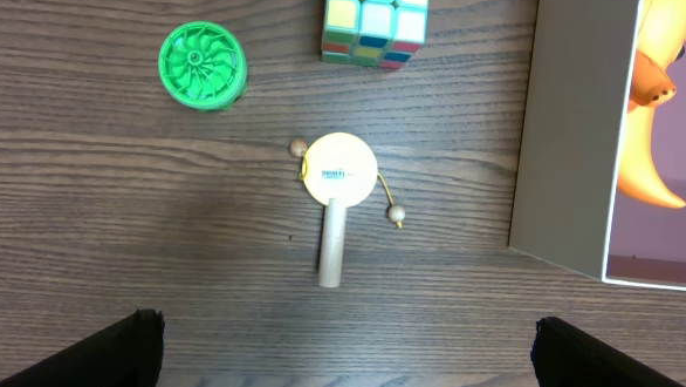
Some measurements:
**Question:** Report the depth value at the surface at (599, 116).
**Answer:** 196 millimeters.

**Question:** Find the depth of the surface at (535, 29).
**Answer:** 271 millimeters.

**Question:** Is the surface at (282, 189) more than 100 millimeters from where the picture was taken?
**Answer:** Yes.

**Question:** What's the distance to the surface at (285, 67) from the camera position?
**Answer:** 257 millimeters.

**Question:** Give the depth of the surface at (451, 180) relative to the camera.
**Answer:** 271 millimeters.

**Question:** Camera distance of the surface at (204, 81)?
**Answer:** 232 millimeters.

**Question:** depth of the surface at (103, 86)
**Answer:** 248 millimeters.

